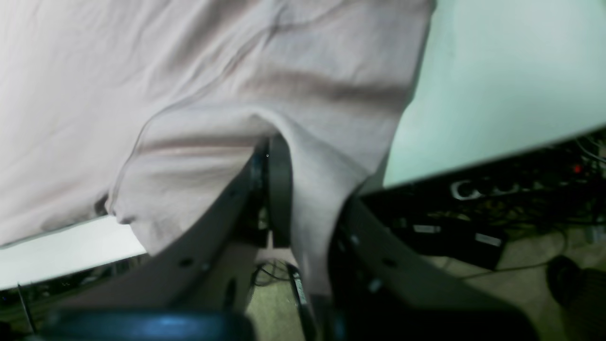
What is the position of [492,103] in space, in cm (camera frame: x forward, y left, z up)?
(12.1, -8.8, 3.1)

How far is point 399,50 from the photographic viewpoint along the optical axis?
0.12 metres

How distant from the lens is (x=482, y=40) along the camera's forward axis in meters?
0.12

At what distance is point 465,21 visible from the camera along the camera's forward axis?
12.4cm

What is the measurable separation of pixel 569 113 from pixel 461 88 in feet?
0.15

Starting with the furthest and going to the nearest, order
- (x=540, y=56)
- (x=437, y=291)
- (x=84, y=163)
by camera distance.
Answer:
(x=84, y=163)
(x=540, y=56)
(x=437, y=291)

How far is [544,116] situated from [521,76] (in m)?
0.02

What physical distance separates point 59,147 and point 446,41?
0.27m

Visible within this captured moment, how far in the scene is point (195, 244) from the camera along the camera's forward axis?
0.06m

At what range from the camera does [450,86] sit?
12.3 cm

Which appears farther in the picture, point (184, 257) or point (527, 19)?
point (527, 19)

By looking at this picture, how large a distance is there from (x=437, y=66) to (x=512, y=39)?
0.115 feet

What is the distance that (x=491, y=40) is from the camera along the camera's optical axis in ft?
0.40

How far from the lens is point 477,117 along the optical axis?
0.401ft

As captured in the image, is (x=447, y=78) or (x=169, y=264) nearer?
(x=169, y=264)

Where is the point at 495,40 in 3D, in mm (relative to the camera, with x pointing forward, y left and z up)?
(120, -90, 61)

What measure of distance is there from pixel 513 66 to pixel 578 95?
2.9 centimetres

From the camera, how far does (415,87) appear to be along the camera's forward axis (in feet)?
0.41

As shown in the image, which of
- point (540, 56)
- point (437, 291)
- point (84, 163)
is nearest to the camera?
point (437, 291)

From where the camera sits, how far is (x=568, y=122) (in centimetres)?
11.2

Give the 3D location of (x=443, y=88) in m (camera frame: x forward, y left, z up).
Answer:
(0.122, -0.066, 0.039)
